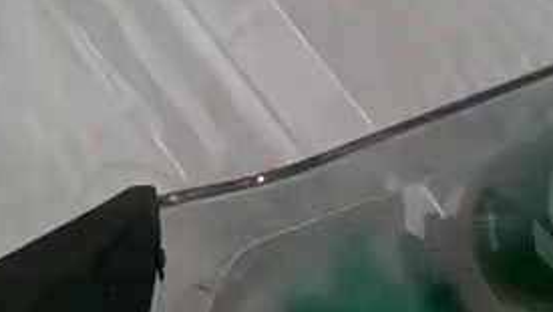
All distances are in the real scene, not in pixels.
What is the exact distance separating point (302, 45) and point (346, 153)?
1.67 inches

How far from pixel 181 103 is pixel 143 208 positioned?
141mm

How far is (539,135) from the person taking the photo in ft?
0.728

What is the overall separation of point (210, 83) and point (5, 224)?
89 millimetres

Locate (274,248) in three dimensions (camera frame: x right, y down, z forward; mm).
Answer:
(0, 31, 229)

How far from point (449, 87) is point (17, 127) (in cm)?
15.8

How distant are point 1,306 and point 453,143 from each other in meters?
0.182

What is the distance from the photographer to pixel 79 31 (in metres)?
0.245

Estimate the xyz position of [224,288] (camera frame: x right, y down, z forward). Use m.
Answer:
(-0.018, 0.045, 0.230)

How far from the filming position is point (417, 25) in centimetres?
23.0

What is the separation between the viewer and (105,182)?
238 mm

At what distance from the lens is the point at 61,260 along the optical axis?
7.9 centimetres

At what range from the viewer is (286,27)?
0.236 metres

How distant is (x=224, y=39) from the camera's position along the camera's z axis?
9.38 inches

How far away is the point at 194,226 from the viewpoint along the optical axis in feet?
0.765

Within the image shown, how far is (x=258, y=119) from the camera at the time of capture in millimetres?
234

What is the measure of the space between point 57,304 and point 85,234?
1.5cm

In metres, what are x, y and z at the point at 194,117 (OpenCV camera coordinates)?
(-0.029, -0.014, 0.237)
